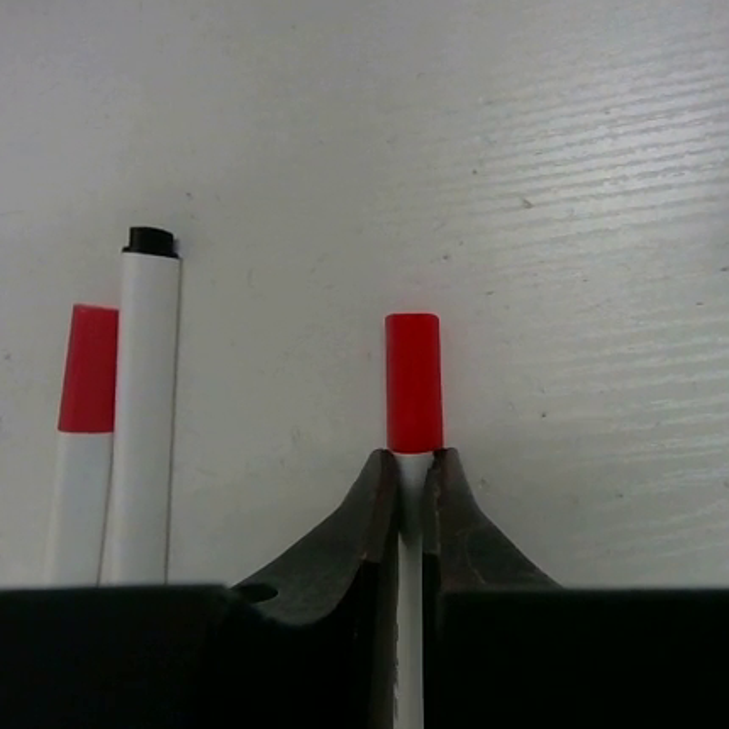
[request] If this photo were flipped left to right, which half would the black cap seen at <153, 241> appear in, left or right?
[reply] right
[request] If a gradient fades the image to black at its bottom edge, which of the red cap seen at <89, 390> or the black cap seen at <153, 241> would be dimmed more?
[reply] the red cap
